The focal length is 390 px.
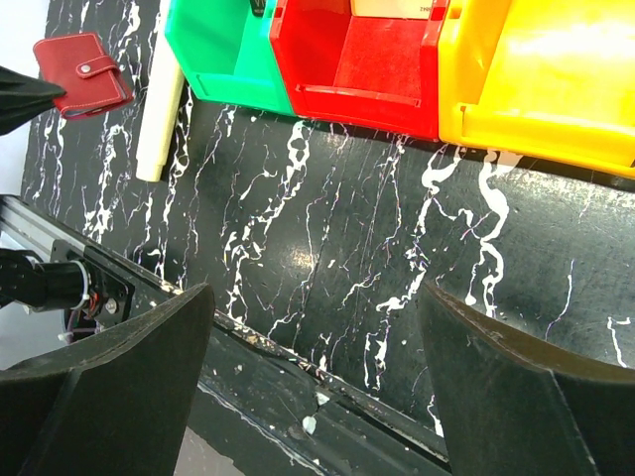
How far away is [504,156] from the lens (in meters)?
0.261

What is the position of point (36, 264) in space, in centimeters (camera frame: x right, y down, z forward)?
(-34.0, 2.7, 46.4)

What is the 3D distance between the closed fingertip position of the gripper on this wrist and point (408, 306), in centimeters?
16.4

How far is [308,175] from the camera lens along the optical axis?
34.4 centimetres

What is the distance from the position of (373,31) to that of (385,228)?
0.517ft

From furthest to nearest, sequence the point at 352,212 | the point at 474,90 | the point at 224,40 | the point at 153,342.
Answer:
the point at 224,40 → the point at 352,212 → the point at 474,90 → the point at 153,342

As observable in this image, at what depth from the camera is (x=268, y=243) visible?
367 mm

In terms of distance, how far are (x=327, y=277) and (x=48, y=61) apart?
40.8 centimetres

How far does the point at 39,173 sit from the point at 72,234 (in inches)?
5.79

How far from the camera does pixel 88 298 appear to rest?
1.654ft

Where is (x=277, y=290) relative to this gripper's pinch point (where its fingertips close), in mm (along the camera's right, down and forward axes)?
(-36, 25, 211)

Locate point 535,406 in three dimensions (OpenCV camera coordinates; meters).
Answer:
(0.039, 0.029, 0.069)

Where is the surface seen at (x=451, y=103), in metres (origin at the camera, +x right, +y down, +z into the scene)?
(0.079, -0.081, 0.227)

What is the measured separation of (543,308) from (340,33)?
25.4 centimetres

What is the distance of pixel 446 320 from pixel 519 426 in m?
0.043

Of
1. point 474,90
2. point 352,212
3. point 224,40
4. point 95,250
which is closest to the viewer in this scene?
point 474,90

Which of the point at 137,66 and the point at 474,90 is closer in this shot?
the point at 474,90

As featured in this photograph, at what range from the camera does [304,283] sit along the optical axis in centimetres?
34.5

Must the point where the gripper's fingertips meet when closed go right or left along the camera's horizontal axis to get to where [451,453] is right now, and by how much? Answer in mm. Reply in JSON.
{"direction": "right", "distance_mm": 40}

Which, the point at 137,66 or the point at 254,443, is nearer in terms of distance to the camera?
the point at 254,443

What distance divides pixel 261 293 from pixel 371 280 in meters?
0.115

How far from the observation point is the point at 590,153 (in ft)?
0.677

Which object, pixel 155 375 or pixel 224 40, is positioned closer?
pixel 155 375

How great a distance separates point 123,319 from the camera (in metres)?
0.484

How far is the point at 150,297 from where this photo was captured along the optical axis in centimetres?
46.6

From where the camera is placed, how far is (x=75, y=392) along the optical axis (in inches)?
2.56

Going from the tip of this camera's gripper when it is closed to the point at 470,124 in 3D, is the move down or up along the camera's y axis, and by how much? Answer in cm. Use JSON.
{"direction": "up", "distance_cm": 9.0}
